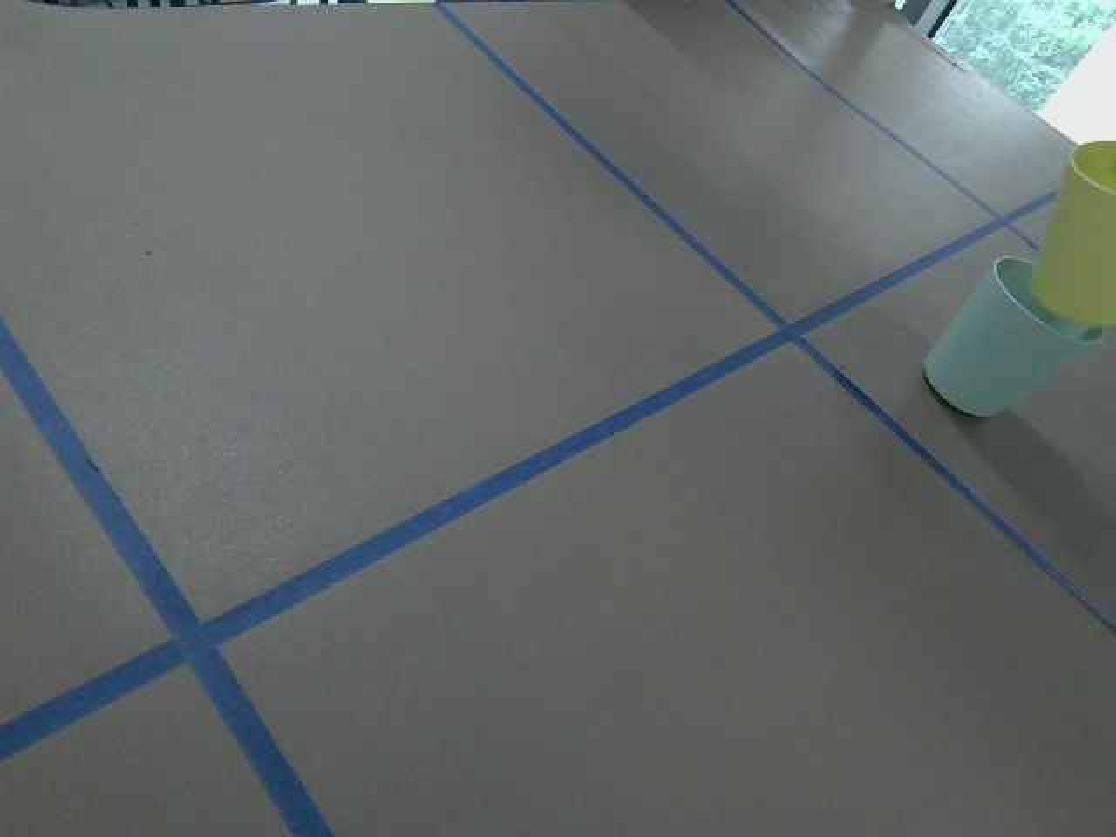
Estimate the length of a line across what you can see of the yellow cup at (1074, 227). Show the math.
Real size ≈ 9.4 cm
Edges: (1074, 150), (1074, 321)
Apparent size = 321 - 150 = 171 px
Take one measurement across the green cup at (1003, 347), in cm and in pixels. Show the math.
Real size ≈ 6.5 cm
Edges: (962, 309), (1041, 382)
Apparent size = √((1041 - 962)² + (382 - 309)²) = 108 px
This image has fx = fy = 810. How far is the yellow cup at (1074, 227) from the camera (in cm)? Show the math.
Depth = focal length · real size / apparent size = 810 · 9.4 / 171 = 44.5 cm
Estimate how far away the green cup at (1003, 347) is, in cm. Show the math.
Depth = focal length · real size / apparent size = 810 · 6.5 / 108 = 48.8 cm
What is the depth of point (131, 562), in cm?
28.3
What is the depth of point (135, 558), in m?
0.284
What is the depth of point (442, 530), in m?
0.336
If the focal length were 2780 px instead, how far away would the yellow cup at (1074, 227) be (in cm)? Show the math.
Depth = focal length · real size / apparent size = 2780 · 9.4 / 171 = 152.8 cm
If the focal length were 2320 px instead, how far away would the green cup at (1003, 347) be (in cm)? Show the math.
Depth = focal length · real size / apparent size = 2320 · 6.5 / 108 = 139.6 cm
